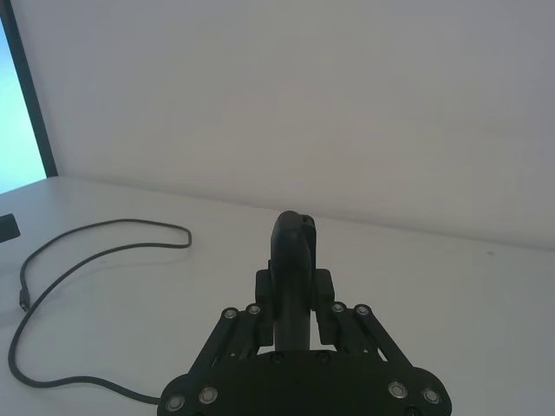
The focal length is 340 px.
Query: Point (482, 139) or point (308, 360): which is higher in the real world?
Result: point (308, 360)
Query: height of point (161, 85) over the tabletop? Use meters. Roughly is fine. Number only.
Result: 0.20
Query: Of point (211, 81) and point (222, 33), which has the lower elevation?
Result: point (211, 81)
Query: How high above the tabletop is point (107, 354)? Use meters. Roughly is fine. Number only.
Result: 0.00
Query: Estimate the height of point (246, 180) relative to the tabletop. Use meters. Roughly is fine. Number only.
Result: 0.04
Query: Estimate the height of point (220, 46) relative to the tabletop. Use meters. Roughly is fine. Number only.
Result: 0.26
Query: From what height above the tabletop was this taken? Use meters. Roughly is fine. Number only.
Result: 0.26
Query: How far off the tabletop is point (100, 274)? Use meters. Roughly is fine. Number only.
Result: 0.00
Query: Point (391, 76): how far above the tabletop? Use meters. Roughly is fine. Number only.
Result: 0.23
